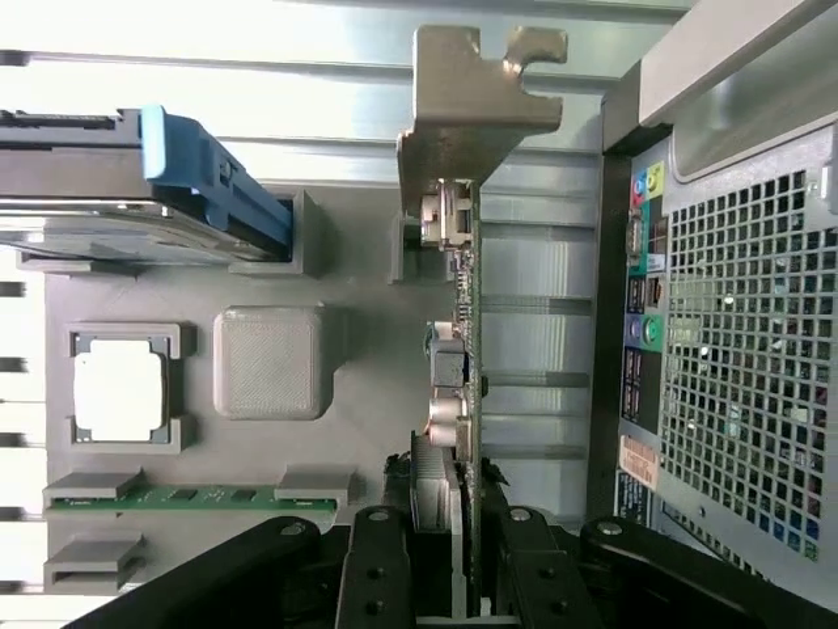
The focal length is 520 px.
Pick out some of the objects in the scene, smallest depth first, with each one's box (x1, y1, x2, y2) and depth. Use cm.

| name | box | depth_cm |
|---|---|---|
| hard drive | [0, 106, 292, 265] | 11.7 |
| green RAM stick | [50, 485, 337, 511] | 25.3 |

